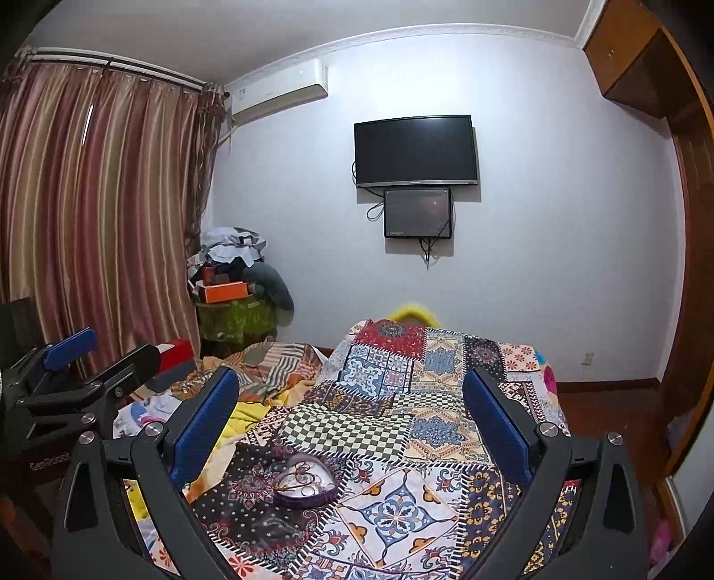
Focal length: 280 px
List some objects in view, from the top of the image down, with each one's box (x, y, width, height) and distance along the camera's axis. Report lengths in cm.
white air conditioner: [232, 59, 96, 67], 147.8 cm
black wall-mounted television: [354, 115, 123, 72], 136.1 cm
orange box: [199, 282, 50, 21], 159.7 cm
patchwork blanket: [191, 320, 386, 260], 33.5 cm
yellow cloth: [269, 380, 46, 28], 76.9 cm
yellow cloth: [125, 392, 162, 129], 62.4 cm

